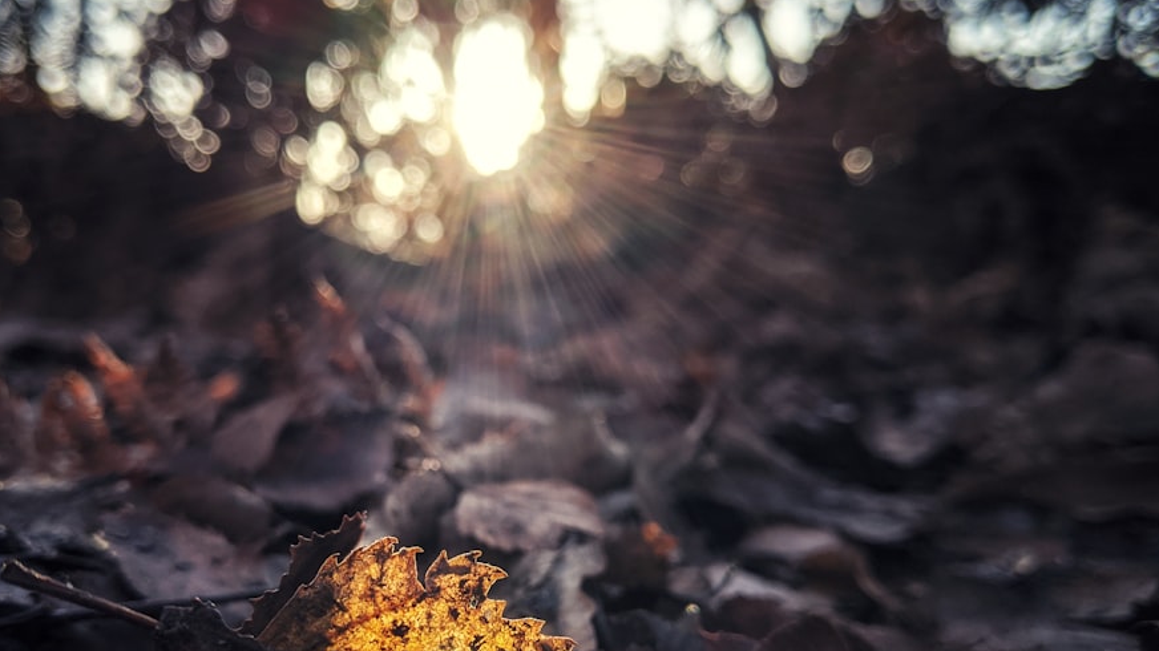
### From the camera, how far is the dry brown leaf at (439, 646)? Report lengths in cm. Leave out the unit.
17

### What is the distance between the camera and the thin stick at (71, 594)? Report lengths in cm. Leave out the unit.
17

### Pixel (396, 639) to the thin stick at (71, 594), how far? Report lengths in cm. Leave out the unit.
5

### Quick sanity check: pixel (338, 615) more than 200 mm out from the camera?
no

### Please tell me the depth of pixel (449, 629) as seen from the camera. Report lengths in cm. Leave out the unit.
17

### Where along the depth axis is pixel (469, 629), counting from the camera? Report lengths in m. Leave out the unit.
0.17

